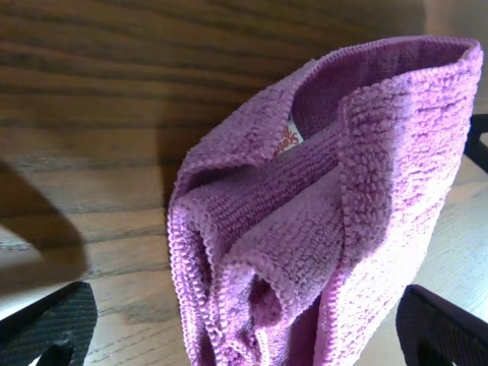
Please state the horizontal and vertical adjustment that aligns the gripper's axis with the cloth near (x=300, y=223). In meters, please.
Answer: Right by 0.016 meters and up by 0.024 meters
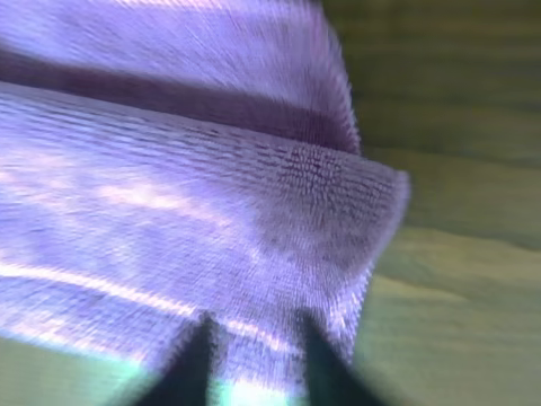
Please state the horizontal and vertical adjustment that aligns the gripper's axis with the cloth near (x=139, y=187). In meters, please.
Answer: Left by 0.042 meters and up by 0.020 meters
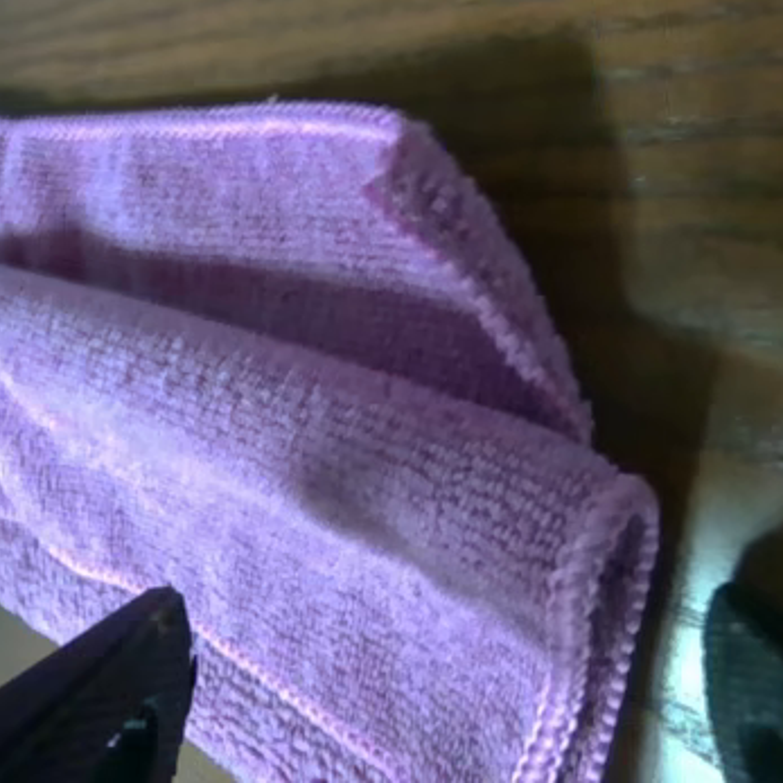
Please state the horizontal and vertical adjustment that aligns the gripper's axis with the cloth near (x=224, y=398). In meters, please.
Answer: Left by 0.034 meters and up by 0.019 meters
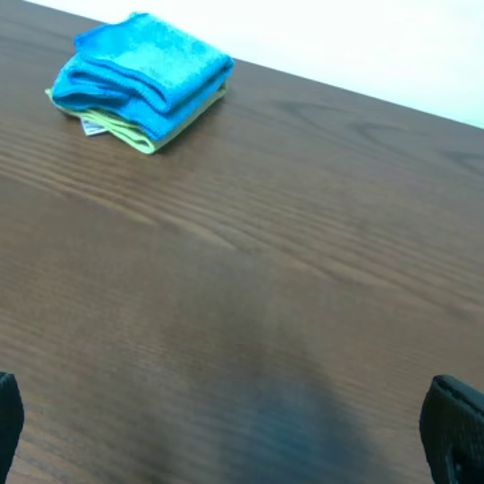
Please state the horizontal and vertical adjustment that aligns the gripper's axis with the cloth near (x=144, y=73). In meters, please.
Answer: Left by 0.060 meters and up by 0.040 meters
